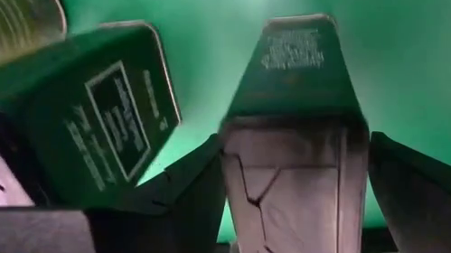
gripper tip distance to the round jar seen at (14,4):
12.5 cm.
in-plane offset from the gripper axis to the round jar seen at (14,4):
Left: 11.2 cm, up: 5.1 cm.
